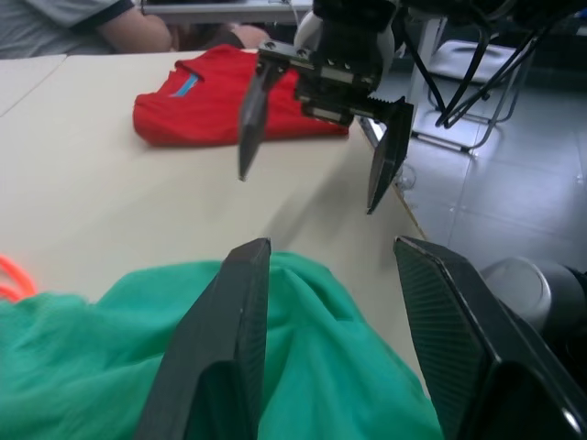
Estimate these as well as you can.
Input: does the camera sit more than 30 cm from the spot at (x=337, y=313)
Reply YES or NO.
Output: NO
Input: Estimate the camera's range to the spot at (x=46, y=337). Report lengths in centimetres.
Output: 14.5 cm or so.
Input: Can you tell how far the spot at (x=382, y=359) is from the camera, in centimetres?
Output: Its depth is about 14.9 cm.
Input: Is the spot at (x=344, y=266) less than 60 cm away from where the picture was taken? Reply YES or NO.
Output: YES
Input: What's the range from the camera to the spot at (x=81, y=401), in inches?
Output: It's about 4.4 in away.
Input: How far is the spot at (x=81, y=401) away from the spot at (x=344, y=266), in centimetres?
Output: Estimated: 15.7 cm.
